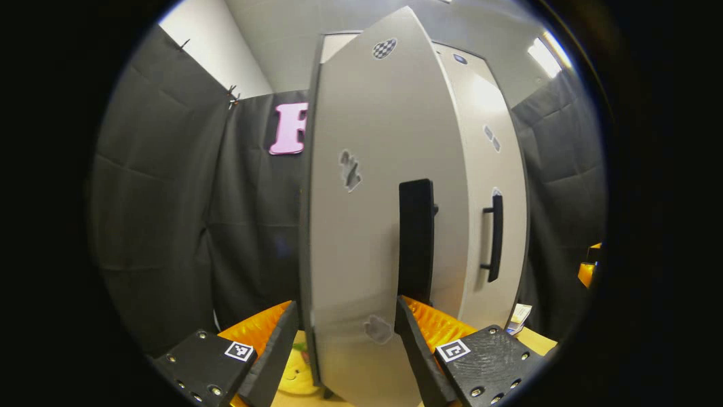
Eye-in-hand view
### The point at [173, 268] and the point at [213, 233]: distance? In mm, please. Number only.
352

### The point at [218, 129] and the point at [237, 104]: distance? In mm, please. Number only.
274

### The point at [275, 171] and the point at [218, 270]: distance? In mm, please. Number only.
731

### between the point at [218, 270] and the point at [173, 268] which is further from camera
point at [218, 270]

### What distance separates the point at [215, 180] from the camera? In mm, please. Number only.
1083

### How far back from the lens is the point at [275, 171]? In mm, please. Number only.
1089

